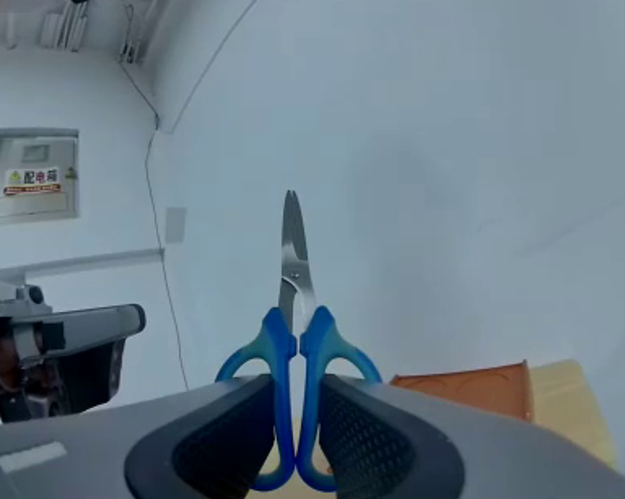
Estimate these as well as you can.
closest to lens, pixel [166, 298] or the container at pixel [464, 374]: the container at pixel [464, 374]
camera-to-pixel [453, 189] distance: 45.1 cm
range delta pixel [202, 194] minus pixel [272, 303]: 23.2 cm
pixel [323, 39] z distance from camera: 58.5 cm
pixel [386, 142] depth value: 52.5 cm
depth reading for pixel [482, 200]: 41.9 cm
